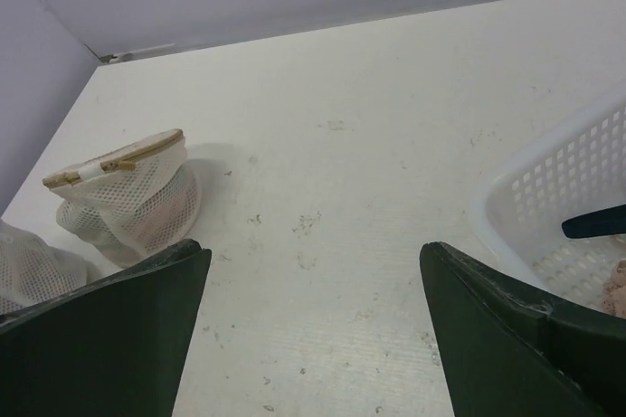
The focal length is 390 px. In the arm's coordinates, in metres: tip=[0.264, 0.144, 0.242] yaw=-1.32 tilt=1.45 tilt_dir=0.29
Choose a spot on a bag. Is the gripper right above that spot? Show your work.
Bag: at (129, 191)
Spot straight below the gripper: (412, 360)
Offset right in the image ~ -0.262 m
Offset up in the image ~ 0.170 m
Image right, in the arm's axes = (cos(yaw), sin(yaw)) = (cos(-1.32), sin(-1.32)) = (0.248, -0.969)
Image up, in the arm's axes = (-sin(yaw), cos(yaw)) = (0.969, 0.248)
Move = offset right * image right + offset up * image up = -0.262 * (0.248, -0.969) + 0.170 * (0.969, 0.248) = (0.100, 0.296) m
Target = tip + move = (0.264, 0.144) + (0.100, 0.296) = (0.364, 0.440) m
Distance to move = sqrt(0.100**2 + 0.296**2) = 0.312 m
Lined up (within 0.02 m)? 0.312 >= 0.02, so no
